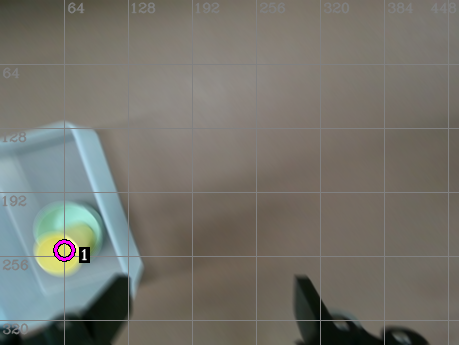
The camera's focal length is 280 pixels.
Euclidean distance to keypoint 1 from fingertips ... 44.0 cm
